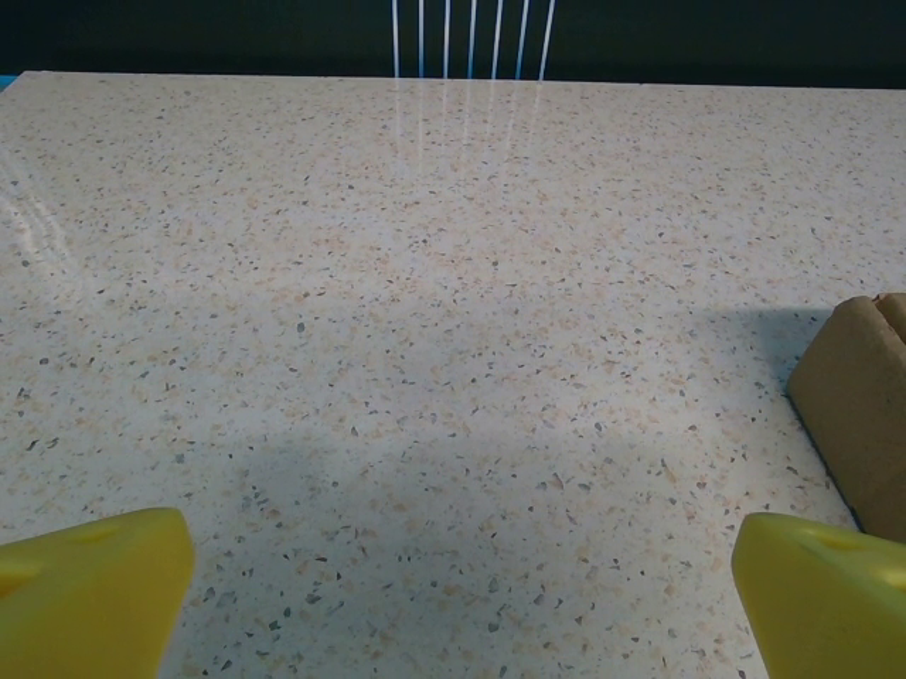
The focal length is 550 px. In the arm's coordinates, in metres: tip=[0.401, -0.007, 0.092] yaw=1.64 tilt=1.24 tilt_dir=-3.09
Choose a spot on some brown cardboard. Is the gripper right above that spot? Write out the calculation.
Brown cardboard: at (847, 382)
Spot straight below the gripper: (442, 663)
Error right in the picture ≈ 0.133 m
Error up in the picture ≈ 0.079 m
Picture right, in the arm's axes = (cos(yaw), sin(yaw)) = (cos(1.64), sin(1.64)) = (-0.069, 0.998)
Picture up, in the arm's axes = (-sin(yaw), cos(yaw)) = (-0.998, -0.069)
Move = error right × picture right + error up × picture up = 0.133 × (-0.069, 0.998) + 0.079 × (-0.998, -0.069) = (-0.088, 0.127) m
Target = tip + move = (0.401, -0.007) + (-0.088, 0.127) = (0.313, 0.120) m
Distance to move = √((-0.088)² + 0.127²) = 0.155 m
Lined up (within 0.02 m)? 0.155 ≥ 0.02, so no
